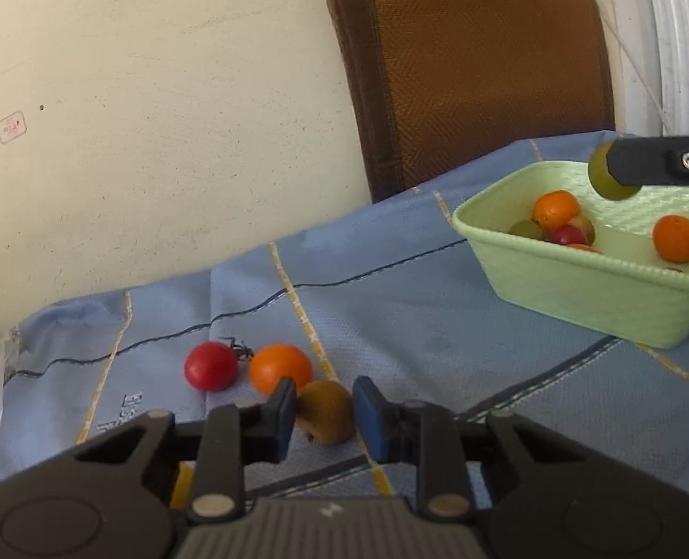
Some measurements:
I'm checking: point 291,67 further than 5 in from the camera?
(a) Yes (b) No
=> (a)
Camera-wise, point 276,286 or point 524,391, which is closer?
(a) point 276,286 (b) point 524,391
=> (b)
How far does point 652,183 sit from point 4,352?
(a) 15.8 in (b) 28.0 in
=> (a)
